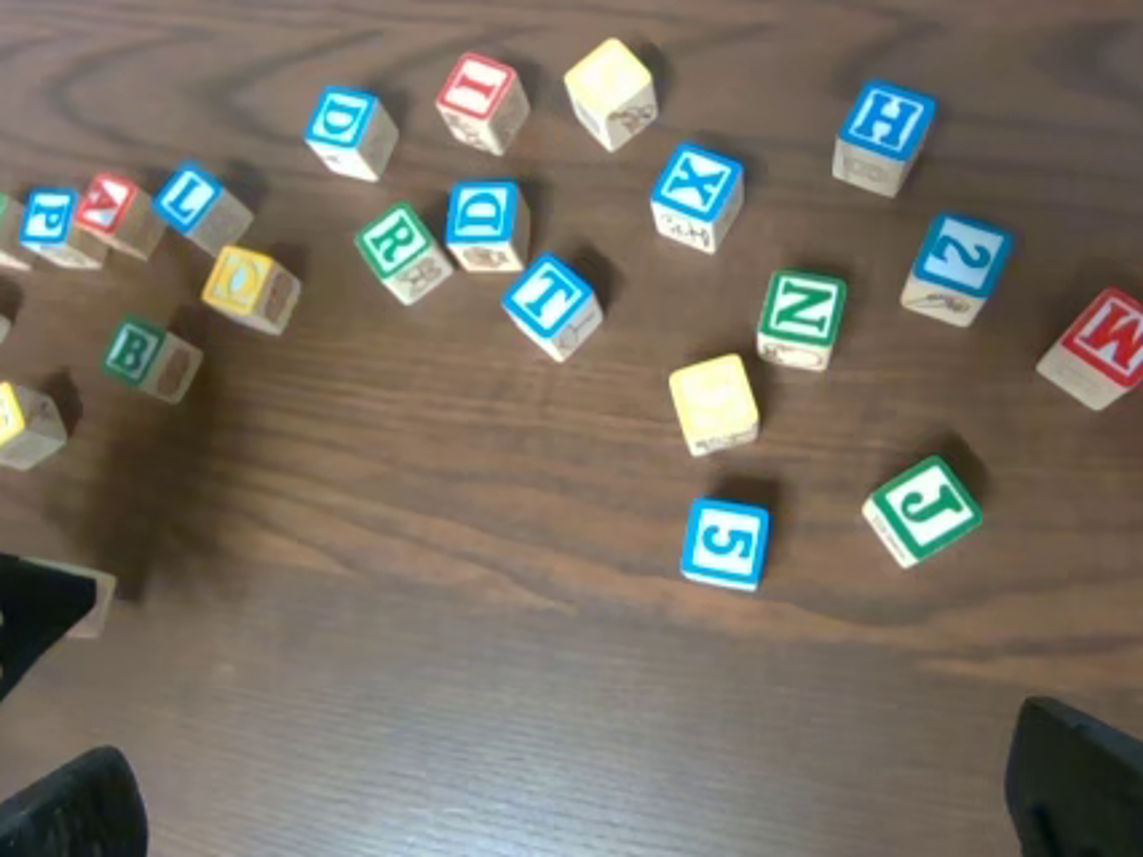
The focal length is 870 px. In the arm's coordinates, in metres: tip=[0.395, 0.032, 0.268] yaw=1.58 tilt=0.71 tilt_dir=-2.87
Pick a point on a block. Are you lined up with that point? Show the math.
Block: at (1117, 344)
Where the gripper would land if lowered straight down: (694, 727)
Gap right in the image: about 0.163 m
Gap up in the image: about 0.141 m
Image right, in the arm's axes = (cos(yaw), sin(yaw)) = (cos(1.58), sin(1.58)) = (-0.009, 1.000)
Image up, in the arm's axes = (-sin(yaw), cos(yaw)) = (-1.000, -0.009)
Move = gap right * image right + gap up * image up = 0.163 * (-0.009, 1.000) + 0.141 * (-1.000, -0.009) = (-0.142, 0.162) m
Goal = tip + move = (0.395, 0.032) + (-0.142, 0.162) = (0.253, 0.194) m
Length of the move = sqrt((-0.142)^2 + 0.162^2) = 0.215 m
Lined up (within 0.02 m)? 0.215 >= 0.02, so no
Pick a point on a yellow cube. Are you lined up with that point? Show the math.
Yellow cube: at (710, 386)
Where the gripper would land if lowered straight down: (694, 727)
Gap right in the image: about 0.013 m
Gap up in the image: about 0.134 m
Image right, in the arm's axes = (cos(yaw), sin(yaw)) = (cos(1.58), sin(1.58)) = (-0.009, 1.000)
Image up, in the arm's axes = (-sin(yaw), cos(yaw)) = (-1.000, -0.009)
Move = gap right * image right + gap up * image up = 0.013 * (-0.009, 1.000) + 0.134 * (-1.000, -0.009) = (-0.134, 0.012) m
Goal = tip + move = (0.395, 0.032) + (-0.134, 0.012) = (0.261, 0.044) m
Length of the move = sqrt((-0.134)^2 + 0.012^2) = 0.135 m
Lined up (within 0.02 m)? 0.135 >= 0.02, so no
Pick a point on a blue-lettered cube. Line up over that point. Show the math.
Blue-lettered cube: at (699, 188)
Where the gripper would land if lowered straight down: (694, 727)
Gap right in the image: about 0.012 m
Gap up in the image: about 0.222 m
Image right, in the arm's axes = (cos(yaw), sin(yaw)) = (cos(1.58), sin(1.58)) = (-0.009, 1.000)
Image up, in the arm's axes = (-sin(yaw), cos(yaw)) = (-1.000, -0.009)
Move = gap right * image right + gap up * image up = 0.012 * (-0.009, 1.000) + 0.222 * (-1.000, -0.009) = (-0.222, 0.010) m
Goal = tip + move = (0.395, 0.032) + (-0.222, 0.010) = (0.173, 0.042) m
Length of the move = sqrt((-0.222)^2 + 0.010^2) = 0.222 m
Lined up before moving (within 0.02 m)? 0.222 >= 0.02, so no
